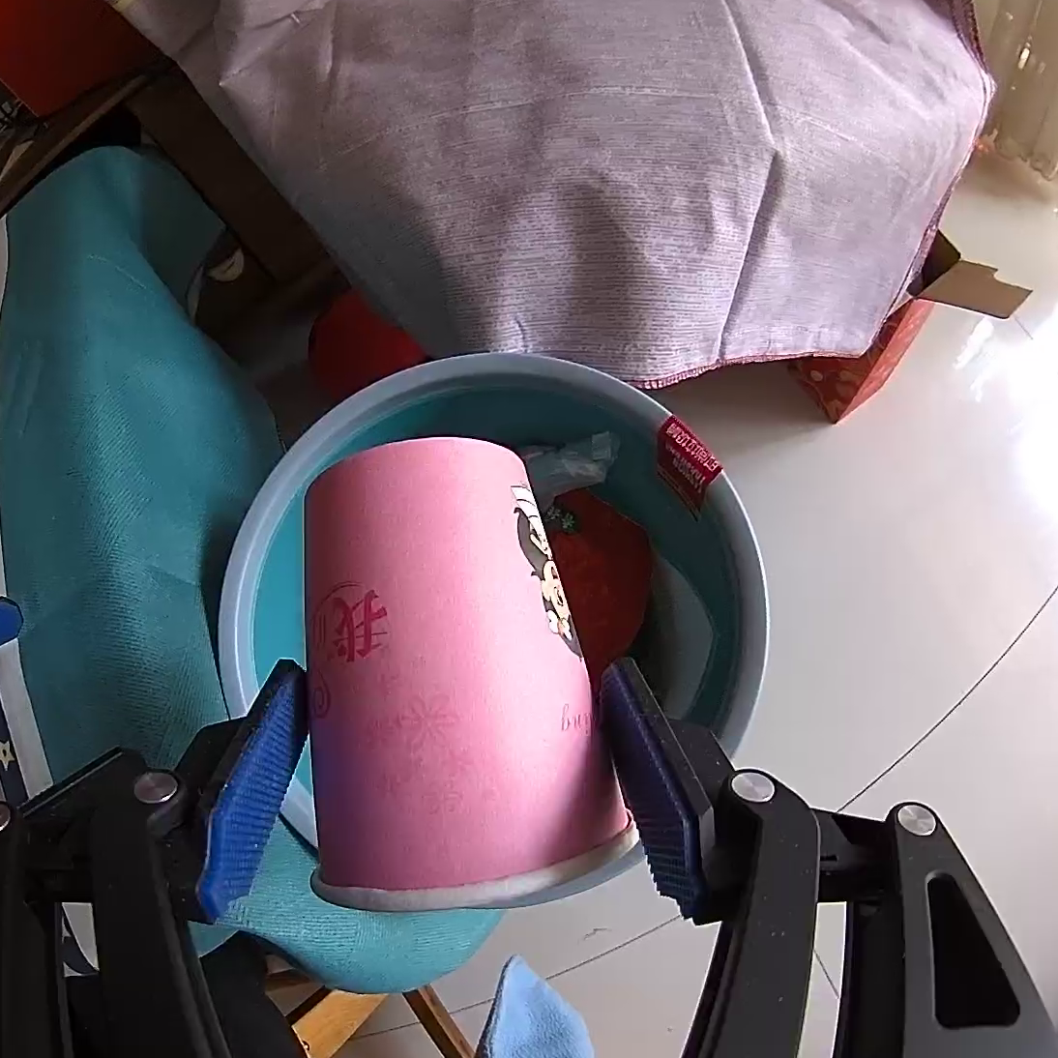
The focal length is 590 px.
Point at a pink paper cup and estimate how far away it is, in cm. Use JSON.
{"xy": [466, 784], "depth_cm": 8.6}
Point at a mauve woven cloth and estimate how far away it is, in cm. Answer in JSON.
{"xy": [655, 142], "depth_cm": 22.0}
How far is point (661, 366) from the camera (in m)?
0.252
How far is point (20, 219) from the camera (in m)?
0.356
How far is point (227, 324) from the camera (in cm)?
66.0
